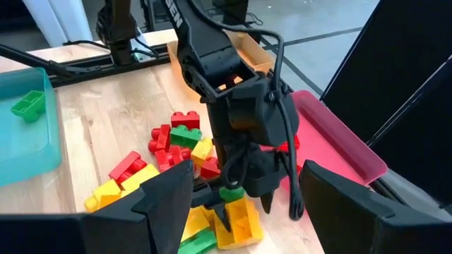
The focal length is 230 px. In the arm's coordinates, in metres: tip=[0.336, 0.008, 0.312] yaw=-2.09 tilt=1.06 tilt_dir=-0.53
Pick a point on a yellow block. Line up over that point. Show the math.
Yellow block: at (201, 152)
Spot straight below the gripper: below the image
Error right in the image ≈ -0.055 m
Error up in the image ≈ 0.205 m
Image right, in the arm's axes = (cos(yaw), sin(yaw)) = (cos(-2.09), sin(-2.09)) = (-0.496, -0.868)
Image up, in the arm's axes = (-sin(yaw), cos(yaw)) = (0.868, -0.496)
Move = error right · image right + error up · image up = -0.055 · (-0.496, -0.868) + 0.205 · (0.868, -0.496) = (0.205, -0.054) m
Target = tip + move = (0.336, 0.008) + (0.205, -0.054) = (0.541, -0.046) m
Length of the move = √(0.205² + (-0.054)²) = 0.212 m
Already lined up (within 0.02 m)? 0.212 ≥ 0.02, so no
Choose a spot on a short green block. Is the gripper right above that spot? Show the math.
Short green block: at (231, 197)
Spot straight below the gripper: below the image
Error right in the image ≈ 0.003 m
Error up in the image ≈ 0.098 m
Image right, in the arm's axes = (cos(yaw), sin(yaw)) = (cos(-2.09), sin(-2.09)) = (-0.496, -0.868)
Image up, in the arm's axes = (-sin(yaw), cos(yaw)) = (0.868, -0.496)
Move = error right · image right + error up · image up = 0.003 · (-0.496, -0.868) + 0.098 · (0.868, -0.496) = (0.084, -0.051) m
Target = tip + move = (0.336, 0.008) + (0.084, -0.051) = (0.420, -0.043) m
Length of the move = √(0.084² + (-0.051)²) = 0.098 m
Lined up (within 0.02 m)? 0.098 ≥ 0.02, so no
